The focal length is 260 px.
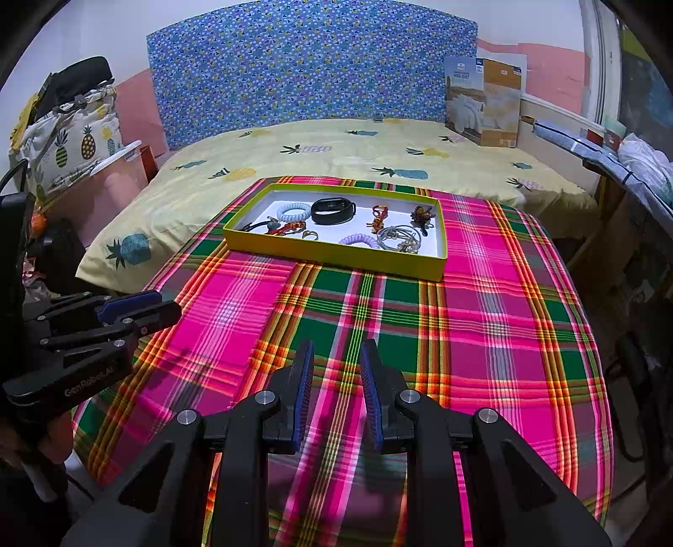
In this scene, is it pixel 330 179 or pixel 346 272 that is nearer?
pixel 346 272

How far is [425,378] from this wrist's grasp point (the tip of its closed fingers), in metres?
0.110

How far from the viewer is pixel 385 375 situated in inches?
3.65

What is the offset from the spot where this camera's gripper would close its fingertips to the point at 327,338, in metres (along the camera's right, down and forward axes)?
(-0.008, 0.015, 0.103)

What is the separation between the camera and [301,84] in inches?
43.49

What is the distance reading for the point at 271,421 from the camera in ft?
0.228

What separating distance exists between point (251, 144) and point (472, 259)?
3.548 ft

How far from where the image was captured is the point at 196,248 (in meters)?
0.340

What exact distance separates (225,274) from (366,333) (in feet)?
0.602

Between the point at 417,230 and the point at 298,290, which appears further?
the point at 417,230

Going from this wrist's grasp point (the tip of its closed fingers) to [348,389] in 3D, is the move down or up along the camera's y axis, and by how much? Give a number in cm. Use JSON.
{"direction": "down", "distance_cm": 5.0}

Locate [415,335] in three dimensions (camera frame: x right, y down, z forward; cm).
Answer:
(7.5, 4.9, 22.9)

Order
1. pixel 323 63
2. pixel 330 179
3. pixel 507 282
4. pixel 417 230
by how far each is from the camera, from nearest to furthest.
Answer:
1. pixel 507 282
2. pixel 417 230
3. pixel 330 179
4. pixel 323 63

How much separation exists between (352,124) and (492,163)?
0.759 metres

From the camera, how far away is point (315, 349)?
0.224 metres

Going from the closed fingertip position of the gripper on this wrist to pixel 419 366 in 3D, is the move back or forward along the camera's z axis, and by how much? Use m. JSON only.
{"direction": "forward", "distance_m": 0.077}

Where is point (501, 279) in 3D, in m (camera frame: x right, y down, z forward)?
(0.208, -0.004, 0.276)

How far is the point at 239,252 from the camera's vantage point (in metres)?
0.328

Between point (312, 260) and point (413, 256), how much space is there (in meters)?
0.118

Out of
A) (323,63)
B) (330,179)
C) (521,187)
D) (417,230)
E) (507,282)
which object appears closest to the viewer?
(507,282)

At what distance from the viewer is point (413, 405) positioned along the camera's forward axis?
0.073 meters

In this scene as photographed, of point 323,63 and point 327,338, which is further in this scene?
point 323,63

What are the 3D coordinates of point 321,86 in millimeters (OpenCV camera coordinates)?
(-74, -1080, 1128)

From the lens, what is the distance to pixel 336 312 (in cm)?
25.3

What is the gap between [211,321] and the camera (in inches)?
9.71

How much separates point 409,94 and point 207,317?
1612 mm

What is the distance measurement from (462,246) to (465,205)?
0.135 metres
